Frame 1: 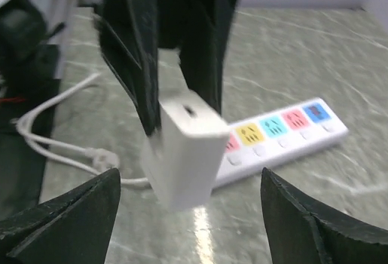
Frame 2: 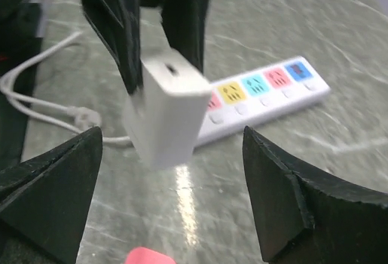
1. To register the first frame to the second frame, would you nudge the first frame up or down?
up
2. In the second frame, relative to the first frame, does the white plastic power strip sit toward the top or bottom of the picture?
top
